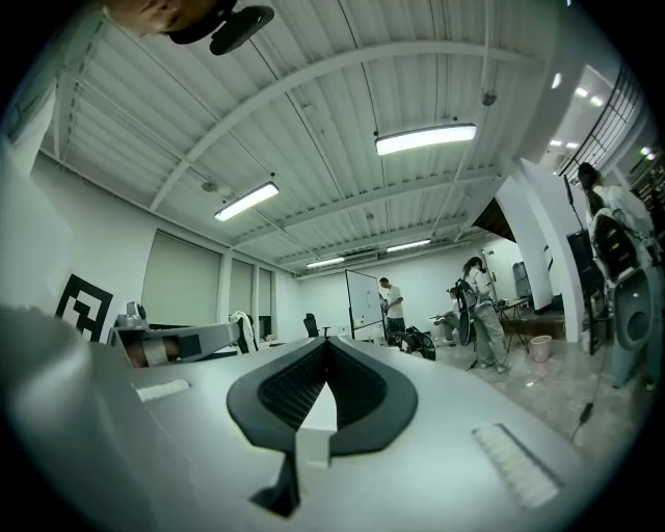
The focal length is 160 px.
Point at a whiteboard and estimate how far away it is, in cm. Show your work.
Location: (364, 287)
Opposite edges: (361, 275), (367, 324)
Span in pixels = √((367 - 361)² + (324 - 275)²) = 49 px
Real span ≈ 82.6 cm
Distance from the camera = focal length · real span / span in pixels = 160 · 82.6 / 49 = 269.7 cm
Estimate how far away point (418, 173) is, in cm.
203.3
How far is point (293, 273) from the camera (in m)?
5.365
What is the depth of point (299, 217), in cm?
274.9
